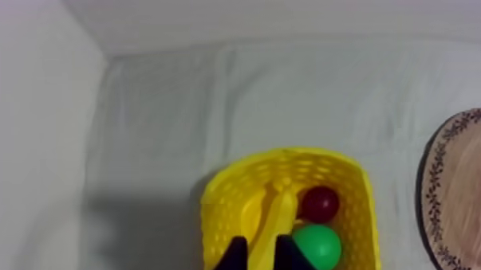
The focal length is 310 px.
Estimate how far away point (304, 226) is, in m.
0.377
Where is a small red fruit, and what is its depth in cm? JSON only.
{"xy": [320, 205], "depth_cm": 37.6}
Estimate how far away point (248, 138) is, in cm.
46.1
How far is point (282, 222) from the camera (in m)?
0.380
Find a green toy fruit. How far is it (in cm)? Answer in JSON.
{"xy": [318, 247], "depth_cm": 34.1}
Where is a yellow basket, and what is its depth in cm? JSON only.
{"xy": [225, 199], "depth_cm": 36.7}
